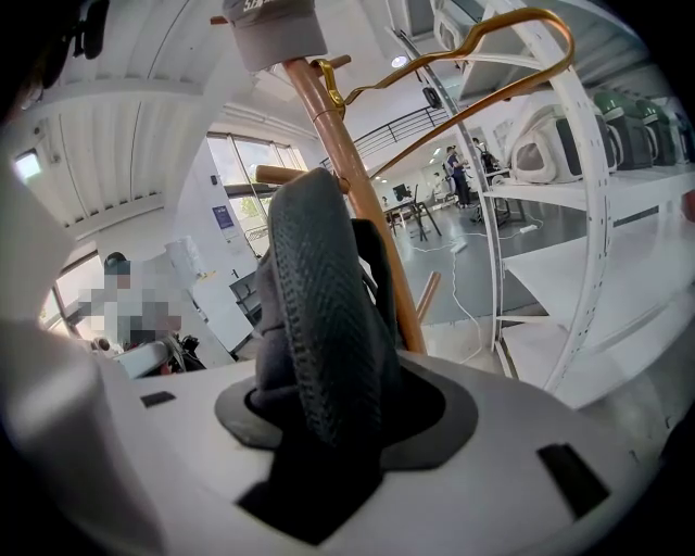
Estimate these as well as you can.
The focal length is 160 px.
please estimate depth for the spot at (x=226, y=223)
about 2.59 meters
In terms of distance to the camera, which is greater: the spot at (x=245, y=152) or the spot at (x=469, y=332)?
the spot at (x=245, y=152)
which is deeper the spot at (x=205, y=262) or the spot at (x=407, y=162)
the spot at (x=407, y=162)
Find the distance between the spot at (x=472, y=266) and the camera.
about 1.34 meters
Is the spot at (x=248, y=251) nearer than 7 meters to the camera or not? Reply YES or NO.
YES
